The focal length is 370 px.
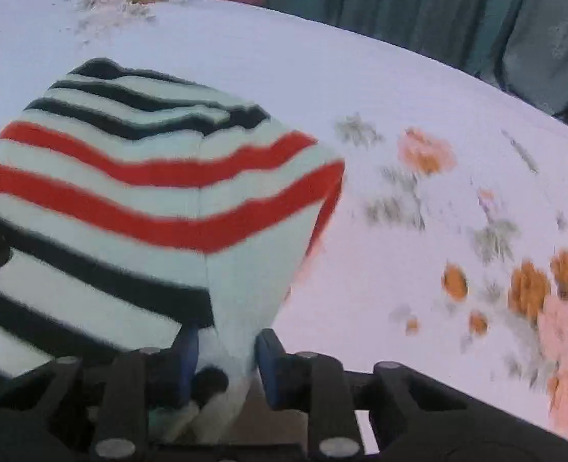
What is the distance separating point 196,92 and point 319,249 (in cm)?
17.2

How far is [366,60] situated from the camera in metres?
0.416

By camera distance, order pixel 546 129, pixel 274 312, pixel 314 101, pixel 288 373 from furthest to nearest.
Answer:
pixel 546 129 → pixel 314 101 → pixel 274 312 → pixel 288 373

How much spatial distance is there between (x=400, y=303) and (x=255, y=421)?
0.108 metres

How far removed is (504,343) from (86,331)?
230 millimetres

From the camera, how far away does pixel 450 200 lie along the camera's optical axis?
0.273m

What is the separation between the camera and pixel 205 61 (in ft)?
1.184

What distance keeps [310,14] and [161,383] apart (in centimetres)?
153.5

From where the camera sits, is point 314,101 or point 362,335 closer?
point 362,335

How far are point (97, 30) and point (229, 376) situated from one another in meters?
0.461

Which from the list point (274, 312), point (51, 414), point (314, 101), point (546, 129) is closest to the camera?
point (51, 414)

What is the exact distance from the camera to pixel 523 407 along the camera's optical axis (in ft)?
0.551

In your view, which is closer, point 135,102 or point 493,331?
point 493,331

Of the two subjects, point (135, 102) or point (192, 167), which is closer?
point (192, 167)

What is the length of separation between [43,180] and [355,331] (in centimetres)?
21.2

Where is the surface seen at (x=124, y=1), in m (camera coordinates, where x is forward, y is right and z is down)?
(0.469, -0.228, -0.356)

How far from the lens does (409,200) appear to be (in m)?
0.265

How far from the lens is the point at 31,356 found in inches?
5.79

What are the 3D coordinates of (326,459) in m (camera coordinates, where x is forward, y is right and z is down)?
(0.054, 0.008, 0.037)

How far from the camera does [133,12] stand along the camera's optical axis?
0.443m

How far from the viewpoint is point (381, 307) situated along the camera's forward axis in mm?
203

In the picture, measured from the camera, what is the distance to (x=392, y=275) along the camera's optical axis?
21.9cm

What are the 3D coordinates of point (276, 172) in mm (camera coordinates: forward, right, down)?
(238, -4, -36)
